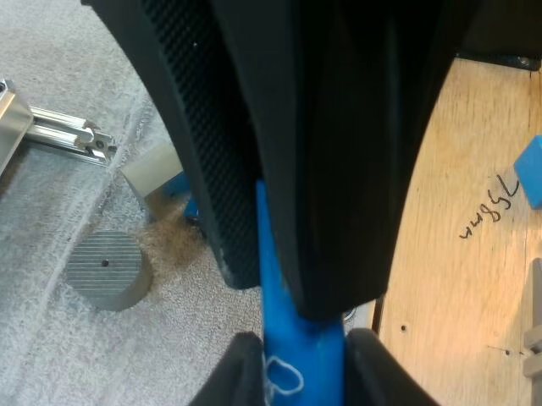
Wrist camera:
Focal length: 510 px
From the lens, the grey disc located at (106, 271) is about 34 centimetres away.
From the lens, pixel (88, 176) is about 41 centimetres away.
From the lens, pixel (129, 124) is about 43 centimetres away.
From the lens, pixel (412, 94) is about 8 centimetres away.
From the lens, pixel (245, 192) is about 10 centimetres away.
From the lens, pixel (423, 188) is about 40 centimetres away.
